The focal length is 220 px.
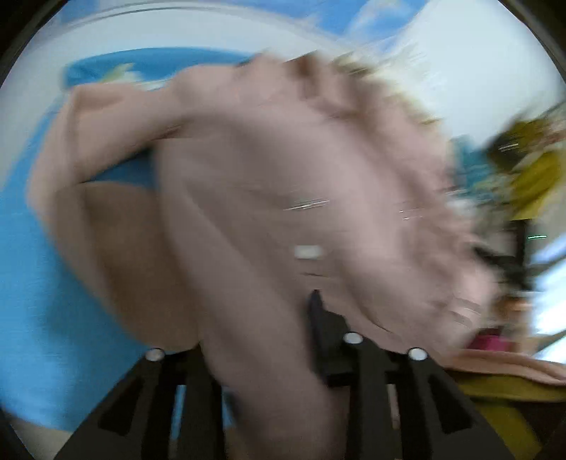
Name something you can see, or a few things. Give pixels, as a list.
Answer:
- blue sheet [42, 283]
- large pale pink garment [276, 170]

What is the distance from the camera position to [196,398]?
48 mm

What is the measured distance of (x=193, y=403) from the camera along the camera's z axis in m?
0.045
